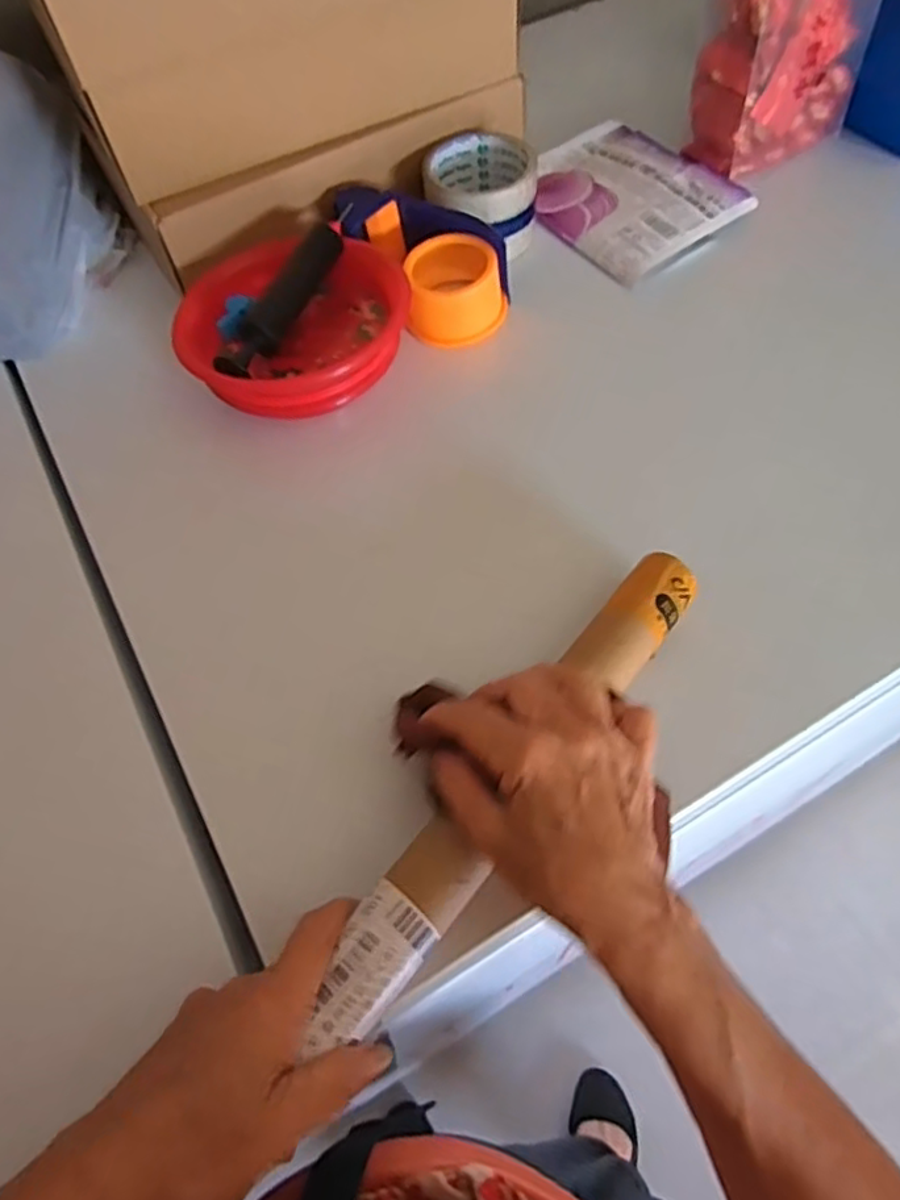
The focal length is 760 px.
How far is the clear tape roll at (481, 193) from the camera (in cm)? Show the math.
Edges: (508, 135), (508, 260)
Real size ~ 9.9 cm
Size in the image = 260 - 135 = 125 px
Depth = focal length * real size / size in the image = 760 * 9.9 / 125 = 60.2 cm
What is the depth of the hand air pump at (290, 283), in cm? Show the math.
Edges: (351, 208), (226, 374)
Real size ~ 14.8 cm
Size in the image = sqrt((351 - 226)**2 + (374 - 208)**2) = 208 px
Depth = focal length * real size / size in the image = 760 * 14.8 / 208 = 54.1 cm
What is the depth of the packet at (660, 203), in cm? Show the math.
Edges: (540, 156), (703, 242)
Real size ~ 15.3 cm
Size in the image = sqrt((703 - 540)**2 + (242 - 156)**2) = 184 px
Depth = focal length * real size / size in the image = 760 * 15.3 / 184 = 63.2 cm
